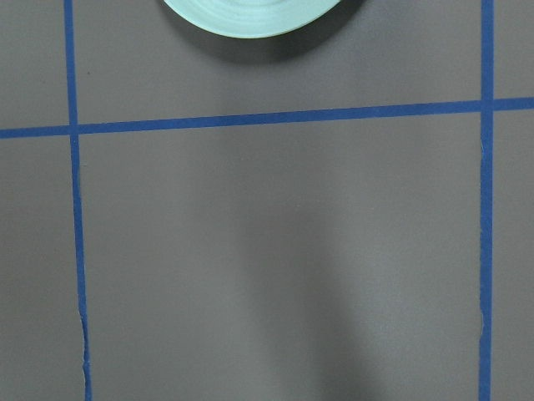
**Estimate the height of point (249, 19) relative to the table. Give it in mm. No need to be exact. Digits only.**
18

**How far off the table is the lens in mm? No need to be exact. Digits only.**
374

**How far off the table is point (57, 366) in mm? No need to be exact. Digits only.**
0

